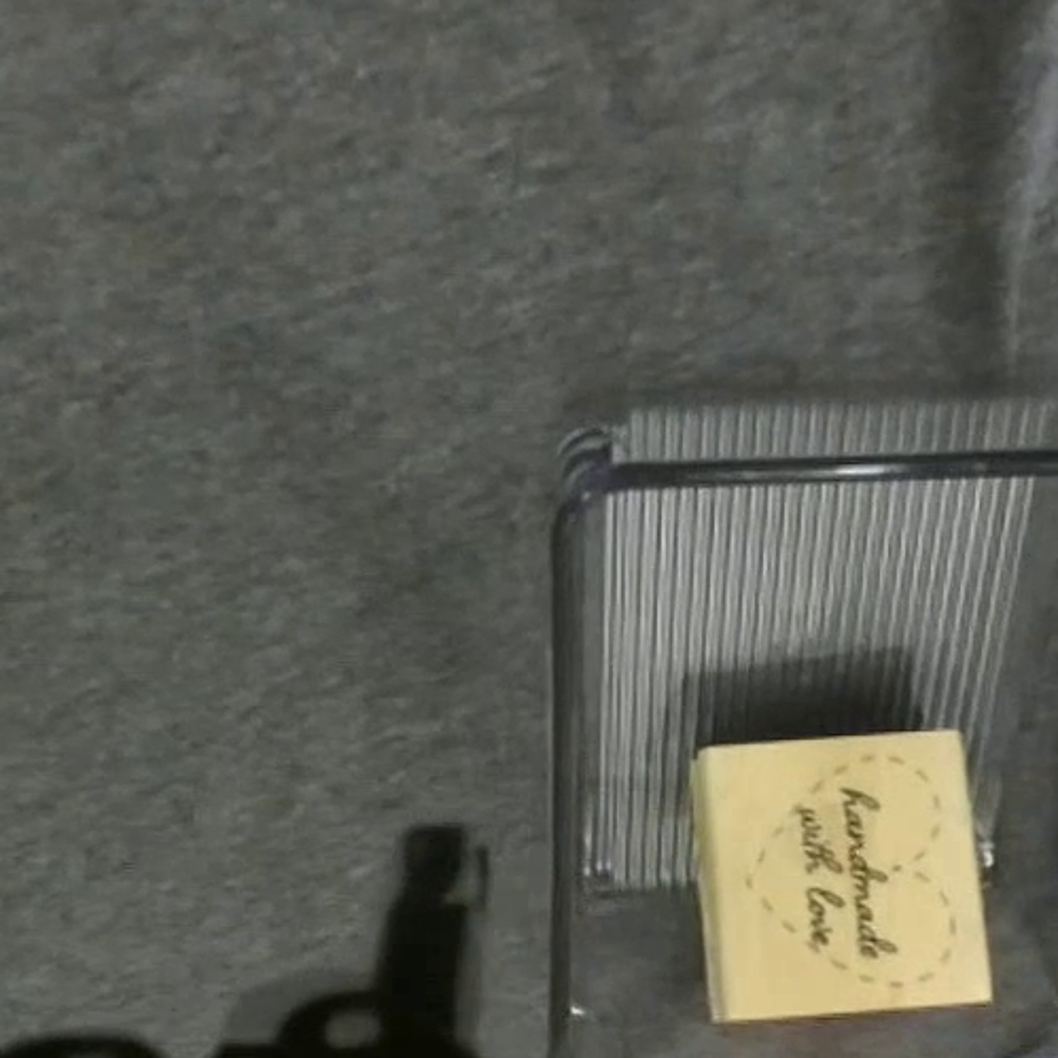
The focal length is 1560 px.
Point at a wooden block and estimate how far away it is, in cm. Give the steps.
Location: (844, 876)
Opposite edges: (697, 887), (978, 866)
Span in pixels = sqrt((978 - 697)^2 + (887 - 866)^2) = 282 px
Physical span ≈ 5.5 cm
Distance from the camera = focal length * physical span / span in pixels = 1560 * 5.5 / 282 = 30.4 cm
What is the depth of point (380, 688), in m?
0.297
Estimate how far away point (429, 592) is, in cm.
28.8
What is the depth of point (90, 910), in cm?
31.5
